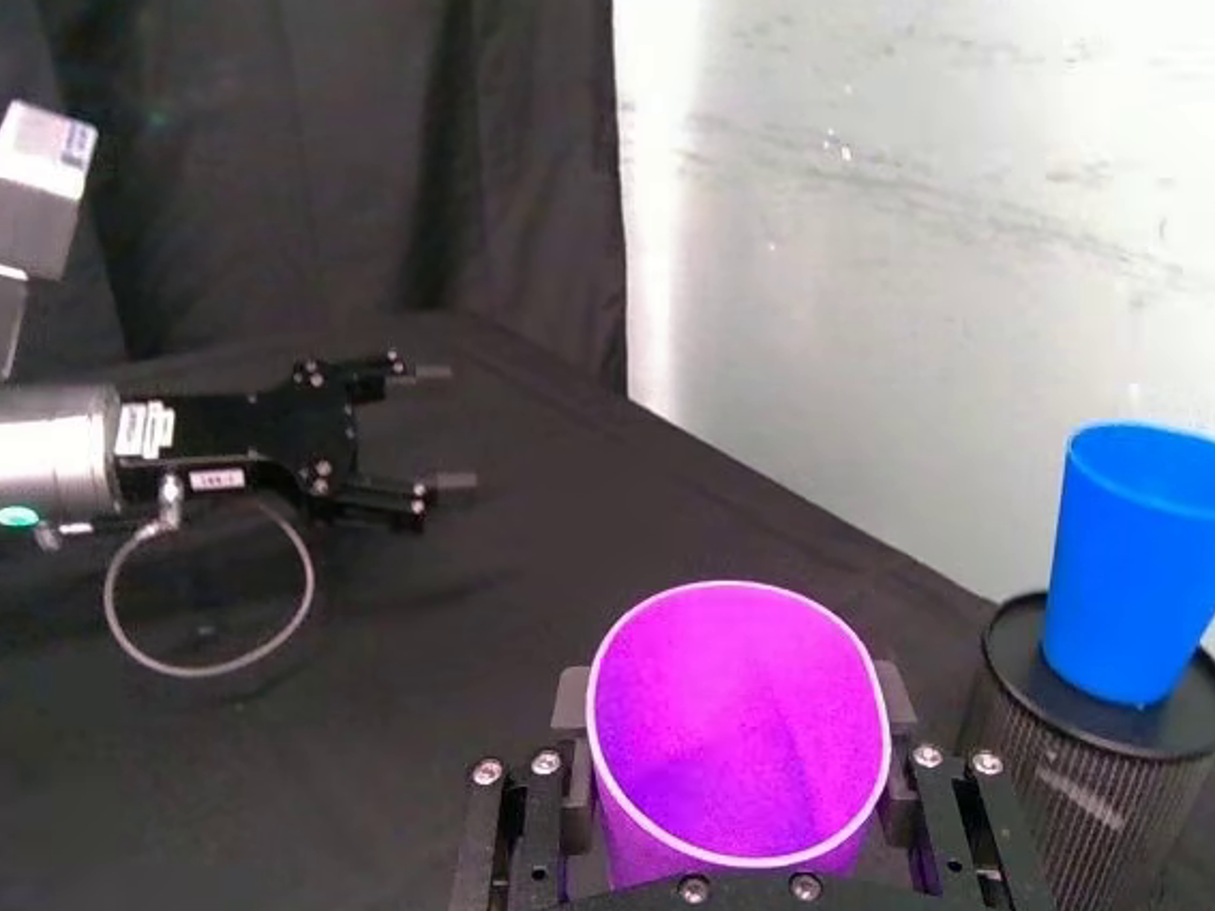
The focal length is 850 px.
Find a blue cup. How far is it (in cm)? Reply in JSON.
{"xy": [1166, 513], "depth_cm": 24.5}
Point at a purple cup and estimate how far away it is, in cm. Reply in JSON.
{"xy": [738, 717], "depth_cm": 17.0}
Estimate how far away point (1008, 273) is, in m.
0.731
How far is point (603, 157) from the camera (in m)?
0.951
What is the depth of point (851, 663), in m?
0.154
